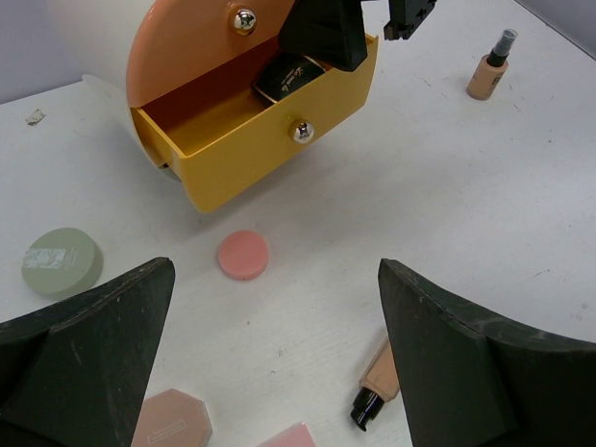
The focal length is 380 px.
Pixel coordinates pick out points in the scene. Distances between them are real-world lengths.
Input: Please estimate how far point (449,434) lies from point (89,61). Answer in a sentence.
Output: The distance from point (449,434) to point (89,61) is 0.369 m.
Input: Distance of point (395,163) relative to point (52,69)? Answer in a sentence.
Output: Measured in 3D, the distance from point (52,69) to point (395,163) is 0.512 m.
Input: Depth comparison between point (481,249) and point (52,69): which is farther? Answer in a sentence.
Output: Of point (481,249) and point (52,69), the more remote from the camera is point (52,69).
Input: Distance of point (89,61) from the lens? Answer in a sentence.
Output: The camera is separated from point (89,61) by 0.320 m.
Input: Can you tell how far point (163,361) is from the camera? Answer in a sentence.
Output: From where the picture was taken, point (163,361) is about 0.372 m away.
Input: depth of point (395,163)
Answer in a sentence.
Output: The z-distance from the camera to point (395,163) is 0.500 m.
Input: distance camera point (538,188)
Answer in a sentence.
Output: The range from the camera to point (538,188) is 0.485 m.
